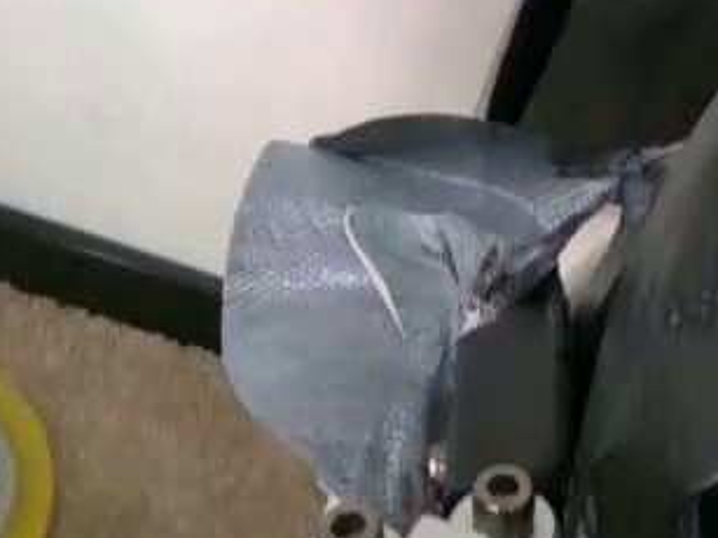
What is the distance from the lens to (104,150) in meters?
0.467

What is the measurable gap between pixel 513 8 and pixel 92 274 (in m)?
0.293

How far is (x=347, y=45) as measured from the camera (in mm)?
420

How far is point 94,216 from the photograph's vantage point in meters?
0.495

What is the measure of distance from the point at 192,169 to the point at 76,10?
0.088 m

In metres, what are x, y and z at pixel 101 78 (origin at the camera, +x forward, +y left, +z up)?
(0.440, 0.132, 0.075)

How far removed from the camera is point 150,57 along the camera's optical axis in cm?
43.1

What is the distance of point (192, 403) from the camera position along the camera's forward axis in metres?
0.532

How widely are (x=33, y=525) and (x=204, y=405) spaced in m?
0.131

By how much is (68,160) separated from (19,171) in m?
0.029

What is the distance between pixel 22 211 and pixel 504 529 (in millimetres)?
457

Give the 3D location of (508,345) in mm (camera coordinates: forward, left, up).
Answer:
(120, -24, -9)

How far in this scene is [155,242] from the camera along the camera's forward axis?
0.507 metres

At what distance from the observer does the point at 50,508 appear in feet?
1.418

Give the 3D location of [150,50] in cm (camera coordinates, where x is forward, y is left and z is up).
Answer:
(42.9, 10.5, 8.5)

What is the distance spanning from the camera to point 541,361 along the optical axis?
11.5cm

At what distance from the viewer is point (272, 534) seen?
0.500 metres

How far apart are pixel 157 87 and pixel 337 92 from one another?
0.314 feet
